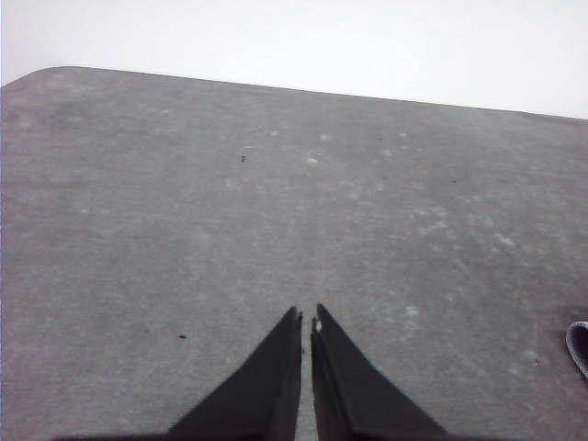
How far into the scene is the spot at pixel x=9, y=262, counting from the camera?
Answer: about 29.0 centimeters
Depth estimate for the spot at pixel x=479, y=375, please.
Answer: about 25.4 centimeters
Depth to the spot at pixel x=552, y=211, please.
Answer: about 44.0 centimeters
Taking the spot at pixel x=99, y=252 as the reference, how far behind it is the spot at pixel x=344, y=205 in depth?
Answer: about 9.7 centimeters
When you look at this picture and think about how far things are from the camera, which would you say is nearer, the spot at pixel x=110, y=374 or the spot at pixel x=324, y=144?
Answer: the spot at pixel x=110, y=374
